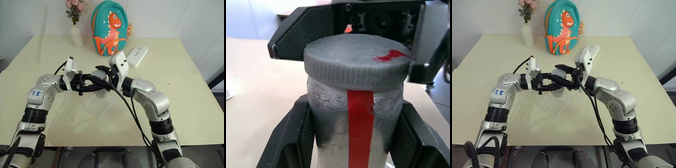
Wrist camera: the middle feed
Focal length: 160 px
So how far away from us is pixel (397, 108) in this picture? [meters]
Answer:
Approximately 0.066m.
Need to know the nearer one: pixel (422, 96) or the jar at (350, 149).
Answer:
The jar at (350, 149) is closer.
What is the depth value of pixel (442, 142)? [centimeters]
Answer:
Roughly 6.0cm from the viewpoint.
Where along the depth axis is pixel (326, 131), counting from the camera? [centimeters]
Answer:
Pixel (326, 131) sits about 7.0cm away.
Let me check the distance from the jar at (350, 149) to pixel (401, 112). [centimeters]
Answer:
Roughly 2.9cm.
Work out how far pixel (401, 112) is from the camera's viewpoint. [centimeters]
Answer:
About 7.1cm from the camera.
